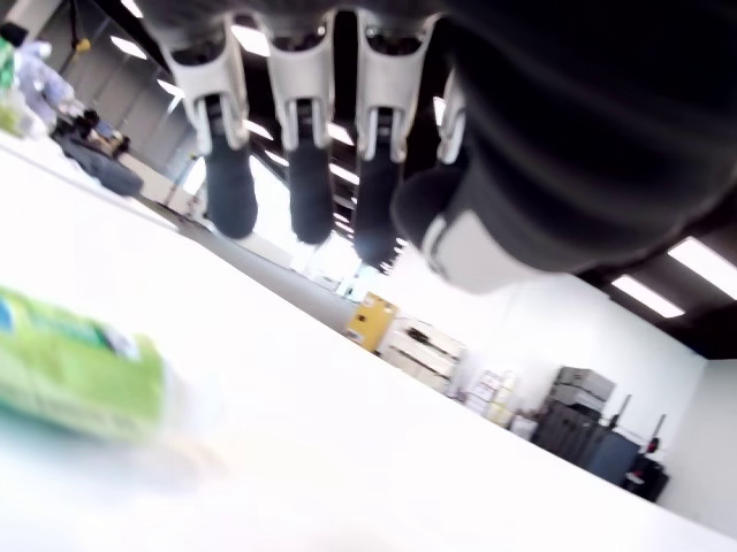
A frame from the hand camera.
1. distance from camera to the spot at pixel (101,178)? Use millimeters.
roughly 566 mm
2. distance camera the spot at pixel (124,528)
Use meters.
roughly 0.070 m
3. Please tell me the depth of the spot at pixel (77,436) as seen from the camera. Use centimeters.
roughly 8.7 cm
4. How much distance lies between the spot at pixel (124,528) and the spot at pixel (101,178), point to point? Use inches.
roughly 24.2 in
